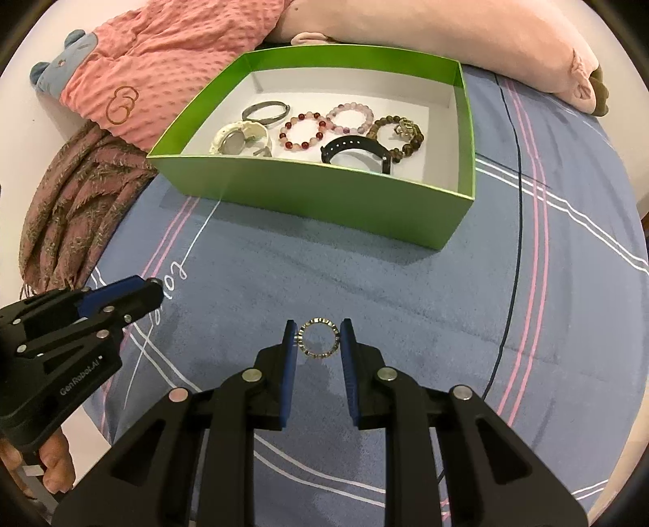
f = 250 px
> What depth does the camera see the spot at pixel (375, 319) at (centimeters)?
It's roughly 17.5 centimeters from the lens.
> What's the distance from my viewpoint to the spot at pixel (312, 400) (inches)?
Roughly 6.3 inches.
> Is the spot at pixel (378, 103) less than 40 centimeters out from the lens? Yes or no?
Yes.
